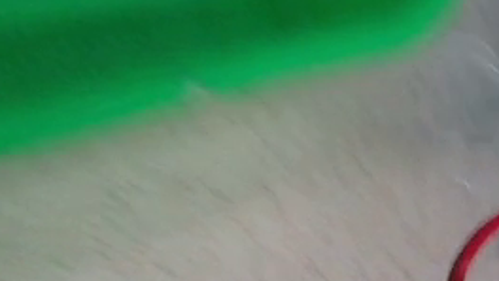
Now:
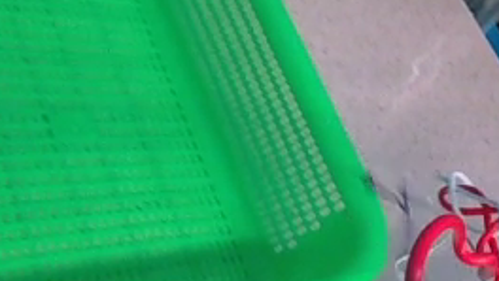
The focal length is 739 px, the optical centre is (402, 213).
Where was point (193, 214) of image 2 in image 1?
out of view
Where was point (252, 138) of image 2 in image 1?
out of view
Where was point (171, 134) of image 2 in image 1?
out of view
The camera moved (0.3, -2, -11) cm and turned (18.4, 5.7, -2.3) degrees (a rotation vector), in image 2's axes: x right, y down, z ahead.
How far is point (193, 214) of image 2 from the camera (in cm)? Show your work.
Same point in image 1: out of view, so can't triangulate
Depth ≈ 49.6 cm
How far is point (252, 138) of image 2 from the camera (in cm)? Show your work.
Same point in image 1: out of view, so can't triangulate
Depth ≈ 51.7 cm
